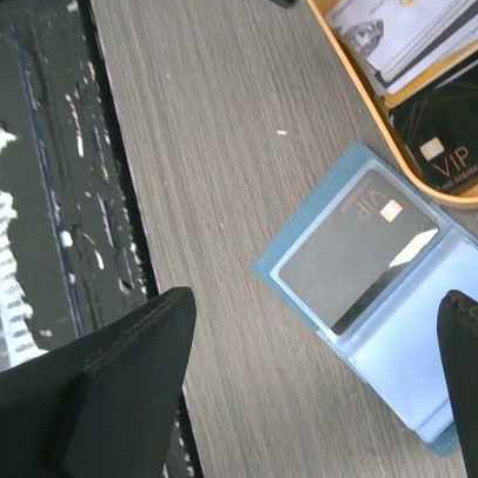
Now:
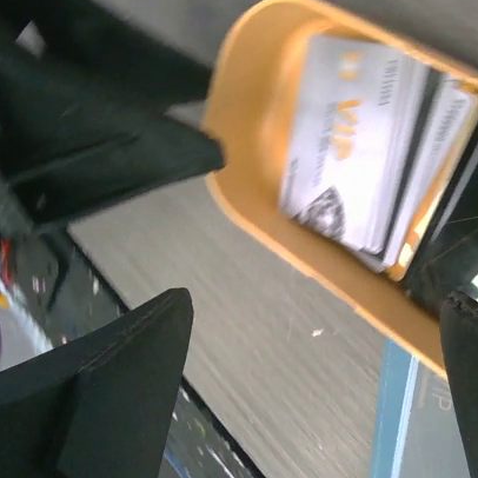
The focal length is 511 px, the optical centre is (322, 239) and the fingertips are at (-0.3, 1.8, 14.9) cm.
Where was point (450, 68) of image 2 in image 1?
out of view
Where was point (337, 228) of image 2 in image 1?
[367, 49]
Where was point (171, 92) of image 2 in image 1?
out of view
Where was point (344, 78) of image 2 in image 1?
out of view
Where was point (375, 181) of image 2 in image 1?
[417, 33]
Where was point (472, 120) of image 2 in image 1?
out of view
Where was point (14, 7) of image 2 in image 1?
out of view
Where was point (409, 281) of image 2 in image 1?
[396, 110]
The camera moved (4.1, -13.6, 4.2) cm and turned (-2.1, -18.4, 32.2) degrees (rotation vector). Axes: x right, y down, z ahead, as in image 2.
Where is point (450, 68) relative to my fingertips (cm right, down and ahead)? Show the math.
Same point in image 1: out of view, so can't triangulate
Depth ~ 18.6 cm
Right of the camera = (x - centre x) * depth / focal length = (450 - 322) * 18.6 / 511 = 4.7 cm
Down from the camera = (y - centre y) * depth / focal length = (68 - 239) * 18.6 / 511 = -6.2 cm
From the fingertips = (right, down, depth) - fingertips = (4.7, -6.2, 18.6) - (-0.3, 1.8, 14.9) = (5.0, -8.0, 3.7) cm
Between the fingers? no
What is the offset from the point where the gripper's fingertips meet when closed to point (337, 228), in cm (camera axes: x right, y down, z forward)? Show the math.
Same point in image 1: (367, 49)
Lens distortion: small
With the camera's turn undone = (367, 49) rotated by (2.1, 18.4, -32.2) degrees = (410, -22)
Shift in y = -22 - 228 = -250 px
Pixels from centre = -22 - 239 = -261 px
Depth = (focal length * move down - pixels from centre * move ahead) / shift = (511 * (-13.6) - (-261) * 4.2) / (-250) = (-6949.6 - (-1096.2)) / (-250) = -5853.4 / (-250) = 23.4 cm
Right of the camera = (x - centre x) * depth / focal length = (337 - 322) * 23.4 / 511 = 0.7 cm
Down from the camera = (y - centre y) * depth / focal length = (228 - 239) * 23.4 / 511 = -0.5 cm
From the fingertips = (right, down, depth) - fingertips = (0.7, -0.5, 23.4) - (-0.3, 1.8, 14.9) = (1.0, -2.3, 8.5) cm
Between the fingers? no
